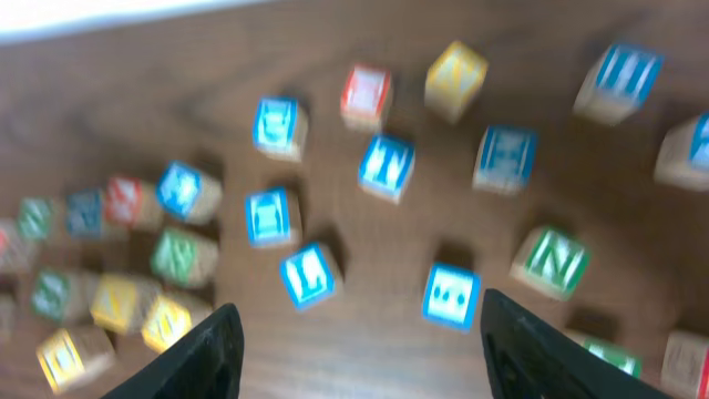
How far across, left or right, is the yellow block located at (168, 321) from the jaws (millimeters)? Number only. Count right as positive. -127
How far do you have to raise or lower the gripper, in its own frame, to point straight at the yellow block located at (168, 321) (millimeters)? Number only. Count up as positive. -110
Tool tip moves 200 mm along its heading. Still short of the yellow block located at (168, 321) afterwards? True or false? False
